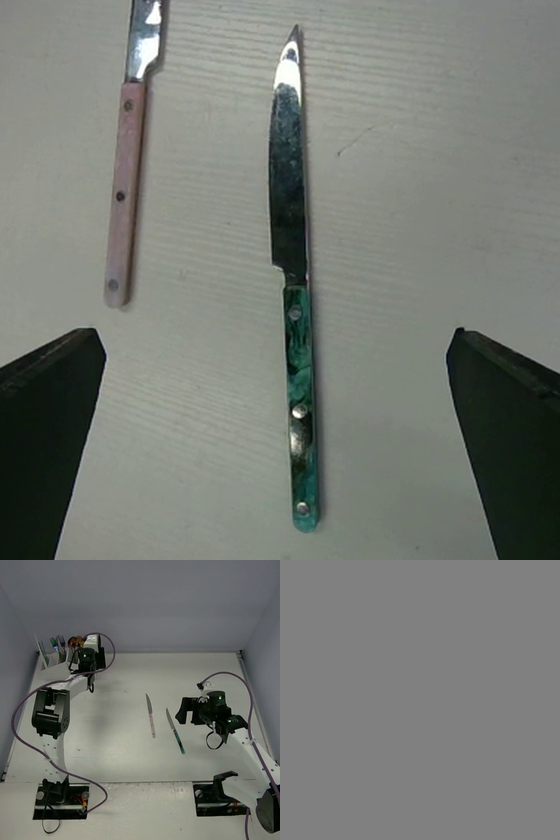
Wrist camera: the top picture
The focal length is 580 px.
Q1. how far r the fingers from the teal-handled knife at column 294, row 337
A1. 12.0 cm

Q2. Is the gripper to the left of the pink-handled knife at column 130, row 160 in the image? Answer yes or no.
A2. no

Q3. How far forward of the tool tip is the pink-handled knife at column 130, row 160, along the tool axis?
A3. 14.9 cm

